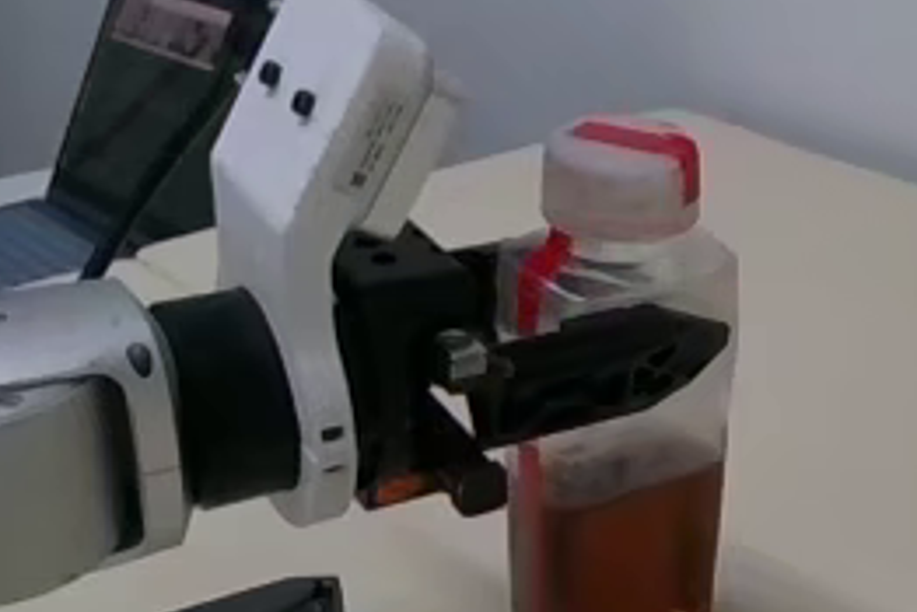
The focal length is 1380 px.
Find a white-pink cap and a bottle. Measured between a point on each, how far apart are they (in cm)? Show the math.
White-pink cap: pixel (621, 173), depth ≈ 31.1 cm
Bottle: pixel (621, 498), depth ≈ 35.8 cm
Offset across the image ≈ 7.4 cm
Depth offset = 35.8 - 31.1 = 4.7 cm
Distance = sqrt(offset across the image^2 + depth offset^2) = sqrt(7.4^2 + 4.7^2) = 8.8 cm
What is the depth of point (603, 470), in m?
0.351
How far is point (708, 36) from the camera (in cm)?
84.5
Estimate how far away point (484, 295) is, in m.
0.327
